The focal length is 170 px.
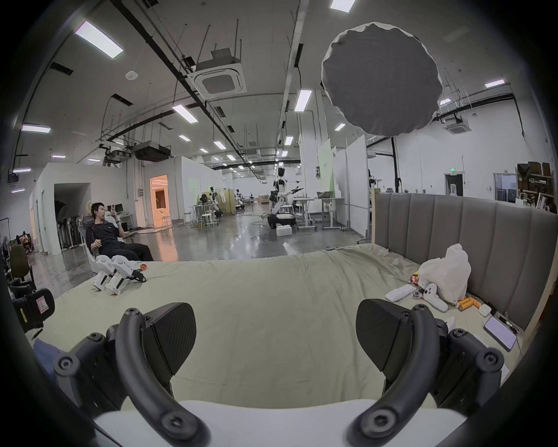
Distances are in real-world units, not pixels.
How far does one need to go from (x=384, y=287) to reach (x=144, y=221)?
825.2 centimetres

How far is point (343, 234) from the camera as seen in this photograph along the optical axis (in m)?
3.219

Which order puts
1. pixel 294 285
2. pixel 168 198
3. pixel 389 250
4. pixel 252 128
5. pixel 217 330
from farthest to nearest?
pixel 252 128 → pixel 168 198 → pixel 389 250 → pixel 294 285 → pixel 217 330

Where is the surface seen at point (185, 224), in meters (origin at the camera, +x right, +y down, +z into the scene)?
(-3.762, 0.031, 5.937)

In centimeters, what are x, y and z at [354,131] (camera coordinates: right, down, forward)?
(348.6, -428.5, 643.4)

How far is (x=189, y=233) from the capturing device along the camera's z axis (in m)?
4.507

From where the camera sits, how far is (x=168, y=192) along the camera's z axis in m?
6.032

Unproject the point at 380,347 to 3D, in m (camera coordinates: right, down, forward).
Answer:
(0.055, 0.067, 0.062)

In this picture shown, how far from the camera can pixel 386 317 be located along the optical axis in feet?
0.216

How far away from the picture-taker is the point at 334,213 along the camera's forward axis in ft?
14.113

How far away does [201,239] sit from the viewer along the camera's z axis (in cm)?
381.4

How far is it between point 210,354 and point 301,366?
0.229m

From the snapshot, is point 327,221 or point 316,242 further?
point 327,221

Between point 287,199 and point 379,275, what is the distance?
405.2cm

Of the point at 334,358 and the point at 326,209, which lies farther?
the point at 326,209

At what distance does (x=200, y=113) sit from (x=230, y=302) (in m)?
6.744

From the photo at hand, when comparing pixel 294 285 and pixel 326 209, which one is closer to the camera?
pixel 294 285

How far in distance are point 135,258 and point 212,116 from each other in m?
5.466

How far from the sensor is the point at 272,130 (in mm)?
6979

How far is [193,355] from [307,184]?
5.793 meters

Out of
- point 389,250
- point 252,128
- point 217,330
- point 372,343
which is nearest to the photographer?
point 372,343

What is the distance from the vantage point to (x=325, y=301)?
0.527m

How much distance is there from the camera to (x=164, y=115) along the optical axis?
3.390m
